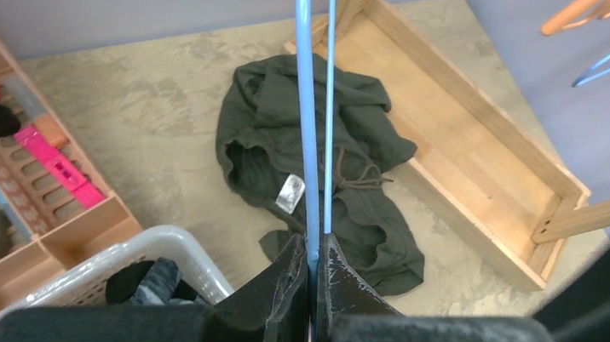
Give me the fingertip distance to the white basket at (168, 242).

Close to 30.3 centimeters.

